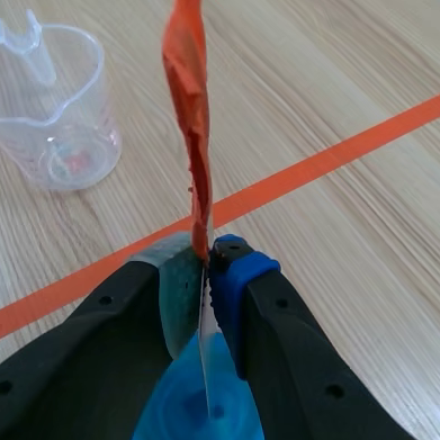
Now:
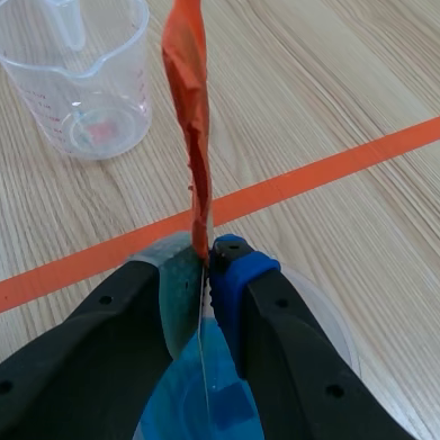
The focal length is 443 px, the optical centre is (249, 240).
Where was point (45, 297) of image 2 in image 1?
[36, 323]
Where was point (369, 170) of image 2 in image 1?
[328, 176]
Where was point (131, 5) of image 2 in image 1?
[88, 47]
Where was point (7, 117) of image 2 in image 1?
out of view
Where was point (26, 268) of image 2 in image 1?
[17, 297]
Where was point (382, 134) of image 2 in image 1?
[339, 139]
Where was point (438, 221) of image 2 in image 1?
[394, 219]
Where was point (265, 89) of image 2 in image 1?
[227, 106]
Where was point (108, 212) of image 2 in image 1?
[87, 238]
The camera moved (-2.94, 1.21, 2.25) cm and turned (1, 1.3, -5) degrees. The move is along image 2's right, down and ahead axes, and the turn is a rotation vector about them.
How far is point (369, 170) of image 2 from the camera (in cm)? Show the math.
In image 1: (328, 176)
Lens distortion: small
With the camera's turn undone = (328, 176) rotated by (-1, -1.3, 5) degrees = (322, 191)
Disparity in x = 322 − 369 = -47 px
Pixels from centre = 322 − 249 = 73 px
Depth = (focal length × move right − pixels from centre × move ahead) / disparity = (443 × (-2.94) − 73 × 2.25) / (-47) = (-1302.42 − 164.25) / (-47) = -1466.67 / (-47) = 31.2 cm
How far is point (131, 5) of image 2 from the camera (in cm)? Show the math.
In image 1: (88, 47)
Lens distortion: small
With the camera's turn undone = (88, 47) rotated by (-1, -1.3, 5) degrees = (95, 41)
Disparity in x = 95 − 131 = -36 px
Pixels from centre = 95 − 249 = -154 px
Depth = (focal length × move right − pixels from centre × move ahead) / disparity = (443 × (-2.94) − (-154) × 2.25) / (-36) = (-1302.42 − (-346.5)) / (-36) = -955.92 / (-36) = 26.6 cm
